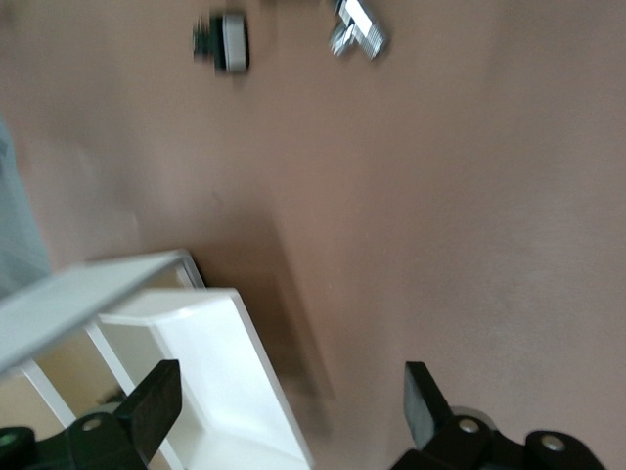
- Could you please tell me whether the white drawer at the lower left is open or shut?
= The white drawer is open.
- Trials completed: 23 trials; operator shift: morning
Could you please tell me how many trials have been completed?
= 23 trials have been completed.
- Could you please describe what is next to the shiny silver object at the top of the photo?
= A small dark object with a pale grey part
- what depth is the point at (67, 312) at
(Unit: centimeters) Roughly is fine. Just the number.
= 43
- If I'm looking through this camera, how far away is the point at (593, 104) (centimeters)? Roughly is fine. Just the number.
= 25
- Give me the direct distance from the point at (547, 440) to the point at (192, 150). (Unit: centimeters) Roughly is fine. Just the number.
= 45
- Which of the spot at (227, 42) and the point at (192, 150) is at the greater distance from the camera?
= point at (192, 150)
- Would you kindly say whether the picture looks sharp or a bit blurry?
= A bit blurry
